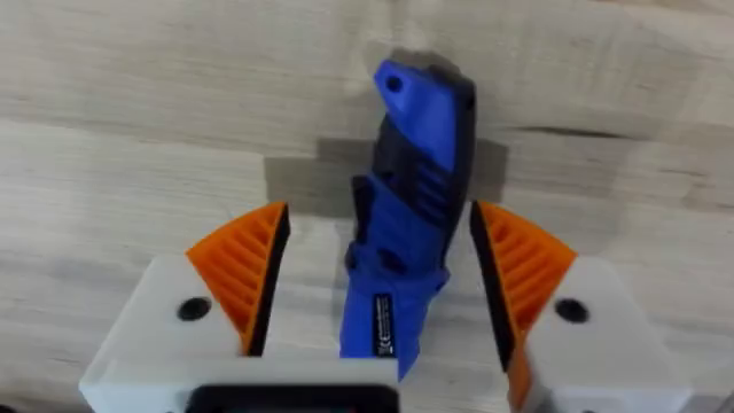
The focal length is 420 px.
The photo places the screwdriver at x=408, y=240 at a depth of 197 mm.
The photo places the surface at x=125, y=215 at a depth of 249 mm.
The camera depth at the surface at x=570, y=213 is 230 mm.
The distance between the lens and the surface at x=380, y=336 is 226 mm.
